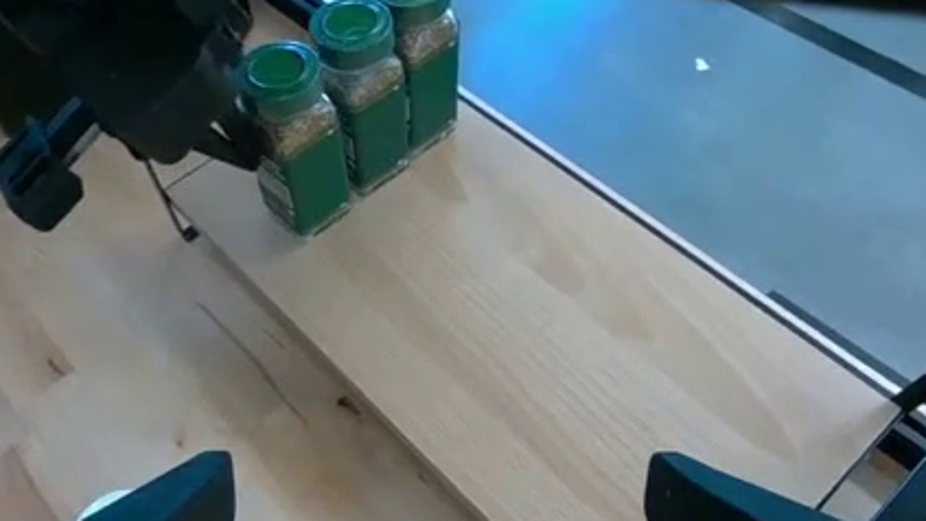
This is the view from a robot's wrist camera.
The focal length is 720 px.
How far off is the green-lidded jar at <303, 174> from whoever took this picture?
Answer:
roughly 0.399 m
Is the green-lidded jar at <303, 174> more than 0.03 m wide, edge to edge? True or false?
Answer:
true
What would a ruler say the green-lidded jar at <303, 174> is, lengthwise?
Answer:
roughly 0.113 m
